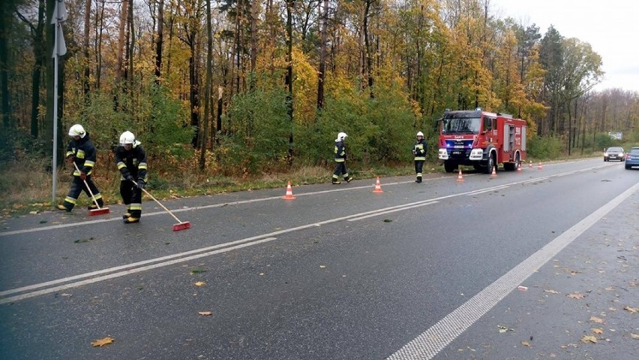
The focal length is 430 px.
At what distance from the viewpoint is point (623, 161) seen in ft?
147

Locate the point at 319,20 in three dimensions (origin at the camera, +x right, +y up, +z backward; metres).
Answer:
(0.02, 8.77, -23.91)

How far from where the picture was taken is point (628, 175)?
2330 centimetres

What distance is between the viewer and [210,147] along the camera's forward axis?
2077cm

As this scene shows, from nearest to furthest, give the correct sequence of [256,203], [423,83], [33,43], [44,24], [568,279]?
[33,43] → [568,279] → [44,24] → [256,203] → [423,83]

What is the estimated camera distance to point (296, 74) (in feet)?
82.6

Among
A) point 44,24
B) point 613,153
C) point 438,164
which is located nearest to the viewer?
point 44,24

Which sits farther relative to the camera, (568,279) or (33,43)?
(568,279)

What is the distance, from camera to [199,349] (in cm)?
332

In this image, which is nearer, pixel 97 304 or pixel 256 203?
pixel 97 304

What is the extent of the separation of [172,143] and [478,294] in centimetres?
1247

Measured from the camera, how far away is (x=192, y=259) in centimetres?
567

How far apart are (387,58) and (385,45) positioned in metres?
2.73

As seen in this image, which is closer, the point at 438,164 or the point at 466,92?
the point at 438,164

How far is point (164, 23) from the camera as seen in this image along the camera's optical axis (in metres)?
30.5

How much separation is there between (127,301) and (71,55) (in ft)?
62.7

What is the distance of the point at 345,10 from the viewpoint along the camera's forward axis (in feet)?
89.8

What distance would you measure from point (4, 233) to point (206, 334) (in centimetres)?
527

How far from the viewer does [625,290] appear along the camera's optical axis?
4934 mm

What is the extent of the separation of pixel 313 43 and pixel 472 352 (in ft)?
104

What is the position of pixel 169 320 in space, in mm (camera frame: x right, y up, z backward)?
(-1322, -1233, -3811)

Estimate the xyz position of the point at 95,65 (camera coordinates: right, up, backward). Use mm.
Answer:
(-14602, 7436, -28266)

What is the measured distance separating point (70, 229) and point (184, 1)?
19059 millimetres
